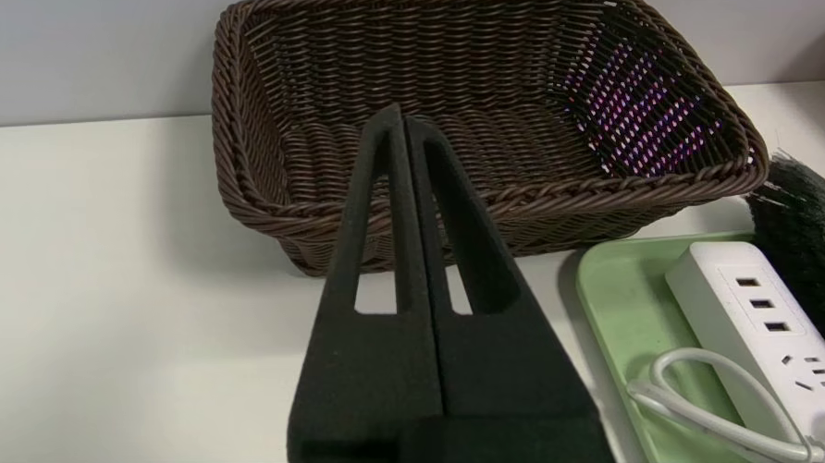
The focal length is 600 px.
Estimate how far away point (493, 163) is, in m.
0.432
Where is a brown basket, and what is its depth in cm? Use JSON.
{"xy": [481, 92], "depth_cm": 46.9}
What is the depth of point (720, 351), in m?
0.322
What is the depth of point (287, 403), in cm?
31.8
